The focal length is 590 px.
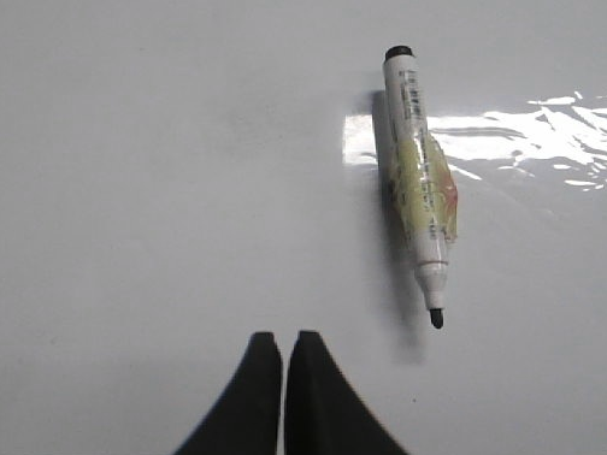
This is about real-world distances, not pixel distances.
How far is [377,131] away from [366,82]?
28 millimetres

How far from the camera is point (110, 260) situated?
264 millimetres

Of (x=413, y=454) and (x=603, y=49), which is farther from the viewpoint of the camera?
(x=603, y=49)

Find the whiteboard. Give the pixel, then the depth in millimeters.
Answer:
(115,158), 280 millimeters

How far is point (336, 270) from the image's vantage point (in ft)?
0.874

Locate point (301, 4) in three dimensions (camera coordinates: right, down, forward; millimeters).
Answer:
(-1, -119, 313)

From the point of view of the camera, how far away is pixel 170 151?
0.283 meters

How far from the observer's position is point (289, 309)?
260 mm

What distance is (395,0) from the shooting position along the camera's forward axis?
1.036 ft

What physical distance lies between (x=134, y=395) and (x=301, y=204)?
11.0cm

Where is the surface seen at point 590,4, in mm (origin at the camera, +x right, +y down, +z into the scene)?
(152, -118, 318)

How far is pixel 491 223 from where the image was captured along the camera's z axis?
27.6 centimetres

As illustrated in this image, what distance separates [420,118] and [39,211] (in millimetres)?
178

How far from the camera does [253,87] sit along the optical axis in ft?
0.971

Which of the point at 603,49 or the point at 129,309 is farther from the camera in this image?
the point at 603,49

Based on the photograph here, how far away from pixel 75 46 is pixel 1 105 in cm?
4.7

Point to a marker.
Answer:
(420, 179)

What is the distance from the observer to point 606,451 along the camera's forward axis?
246mm

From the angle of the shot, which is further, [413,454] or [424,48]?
[424,48]
